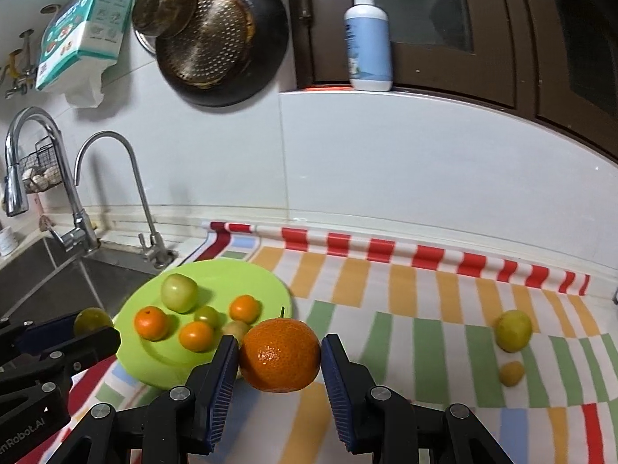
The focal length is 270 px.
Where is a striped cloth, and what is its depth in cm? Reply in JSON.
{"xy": [412, 314], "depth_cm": 30.5}
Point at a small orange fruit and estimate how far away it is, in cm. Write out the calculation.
Position in the image: (279, 356)
Endpoints: (279, 317), (279, 392)
Span in pixels = 392 − 317 = 75 px
Real span ≈ 3.4 cm
Distance = focal length × real span / span in pixels = 270 × 3.4 / 75 = 12.2 cm
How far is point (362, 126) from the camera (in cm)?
32.2
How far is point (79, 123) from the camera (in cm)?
48.6
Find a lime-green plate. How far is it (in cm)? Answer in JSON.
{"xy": [163, 364], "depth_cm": 25.6}
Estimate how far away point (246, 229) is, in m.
0.45
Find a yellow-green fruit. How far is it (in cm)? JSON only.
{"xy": [511, 328], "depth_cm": 21.6}
